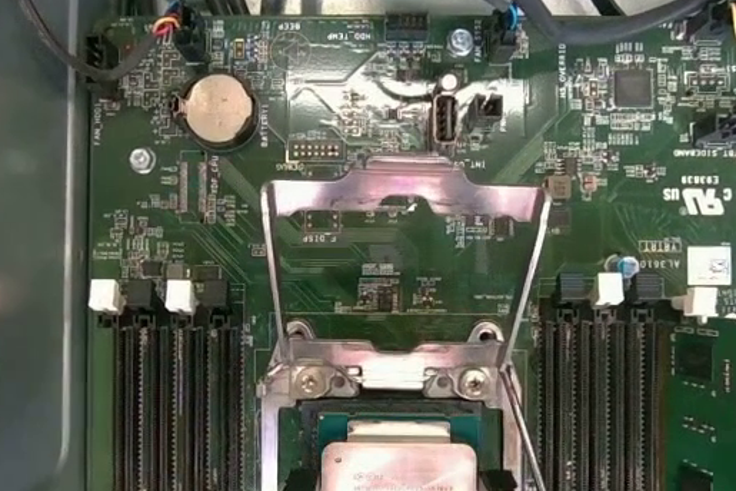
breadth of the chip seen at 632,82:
0.4 inches
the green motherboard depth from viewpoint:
6.6 inches
